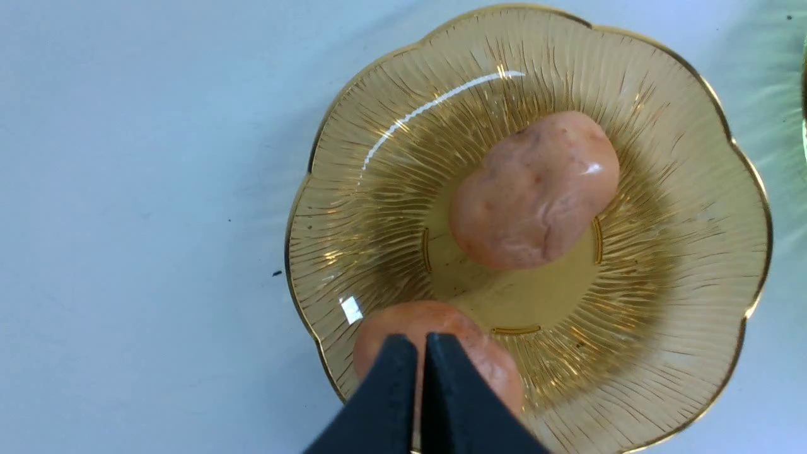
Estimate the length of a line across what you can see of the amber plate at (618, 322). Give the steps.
Actual span: about 24.2 cm
Opposite edges: (308, 170), (762, 282)
Span in pixels = sqrt((762 - 308)^2 + (282 - 170)^2) = 468 px
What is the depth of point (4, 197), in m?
0.369
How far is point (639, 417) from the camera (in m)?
0.306
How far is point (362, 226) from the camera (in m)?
0.331
